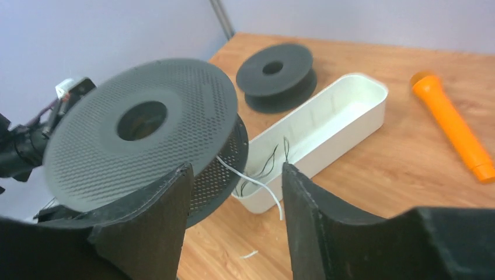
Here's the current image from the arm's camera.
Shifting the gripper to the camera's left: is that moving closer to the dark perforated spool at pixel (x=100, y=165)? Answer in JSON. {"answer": "yes"}
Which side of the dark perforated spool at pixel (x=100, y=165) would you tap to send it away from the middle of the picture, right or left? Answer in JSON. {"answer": "right"}
